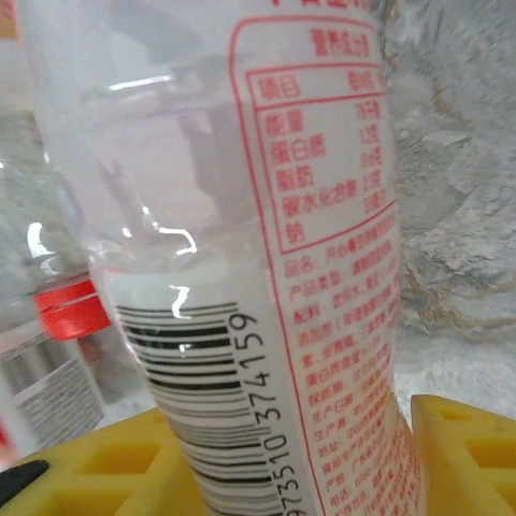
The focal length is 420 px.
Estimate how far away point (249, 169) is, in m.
0.04
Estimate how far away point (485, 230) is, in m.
0.15
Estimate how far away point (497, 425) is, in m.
0.07
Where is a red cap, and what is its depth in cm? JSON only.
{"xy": [70, 311], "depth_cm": 13.2}
